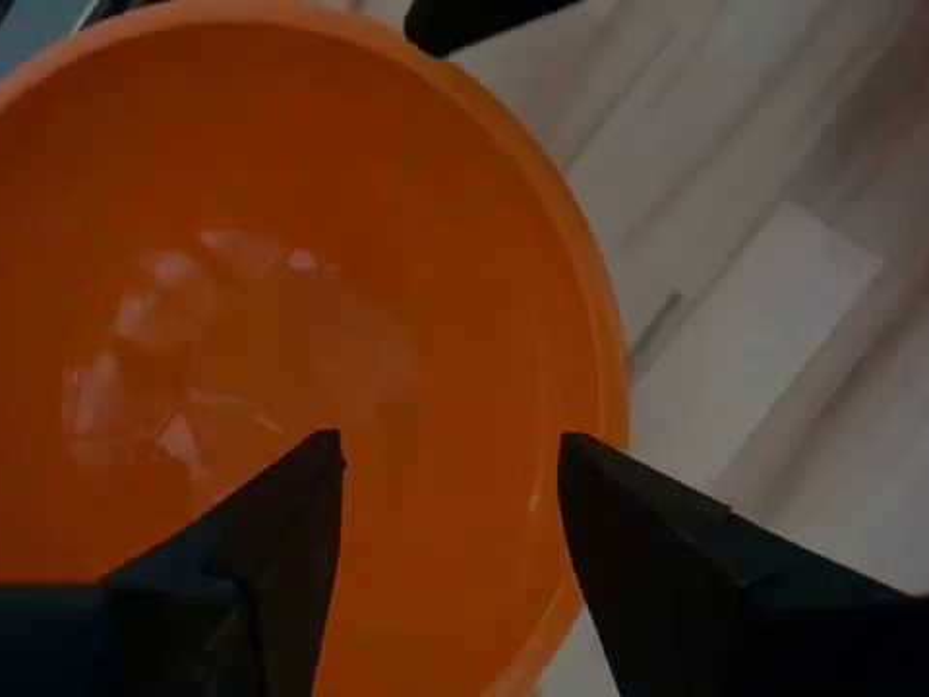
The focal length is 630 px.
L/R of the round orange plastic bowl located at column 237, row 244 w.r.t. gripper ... left
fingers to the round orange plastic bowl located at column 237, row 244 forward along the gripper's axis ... 13.3 centimetres
